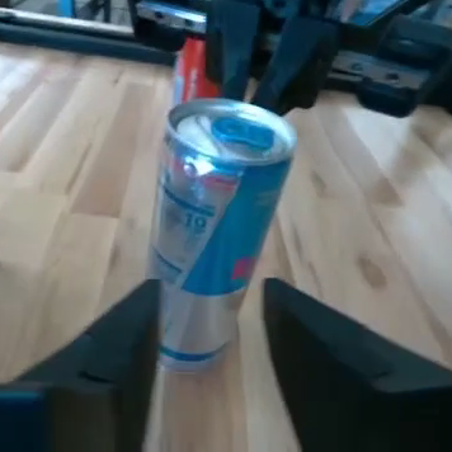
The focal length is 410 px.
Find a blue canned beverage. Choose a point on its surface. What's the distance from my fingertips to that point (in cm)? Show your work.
Where the fingertips would meet: at (216, 299), depth ≈ 11.0 cm
Blue canned beverage: at (213, 173), depth ≈ 15.8 cm
Forward = object depth - fingertip depth = 15.8 - 11.0 = 4.8 cm
Right of the fingertips ≈ 0.4 cm
Down from the fingertips ≈ -4.0 cm
Total distance = √(forward² + right² + down²) = √(4.8² + 0.4² + (-4.0)²) = 6.3 cm
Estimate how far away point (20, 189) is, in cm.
33.5
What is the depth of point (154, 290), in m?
0.097
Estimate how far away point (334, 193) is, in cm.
39.4
